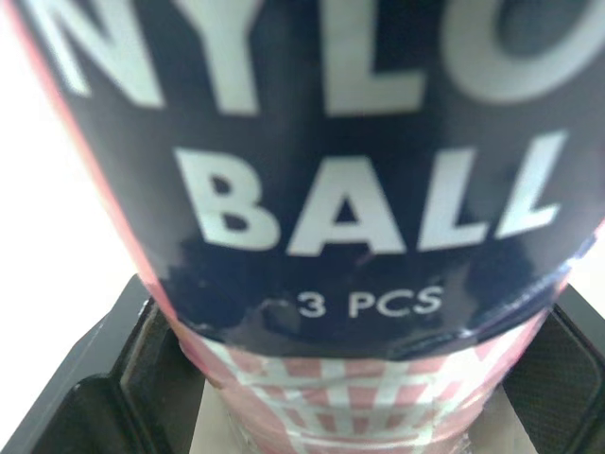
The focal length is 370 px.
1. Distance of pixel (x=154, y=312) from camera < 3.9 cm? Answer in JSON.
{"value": false}
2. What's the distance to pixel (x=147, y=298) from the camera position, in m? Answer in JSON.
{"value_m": 0.066}
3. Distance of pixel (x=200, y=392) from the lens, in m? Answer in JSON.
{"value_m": 0.074}
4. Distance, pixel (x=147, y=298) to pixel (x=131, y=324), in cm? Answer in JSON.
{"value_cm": 0.6}
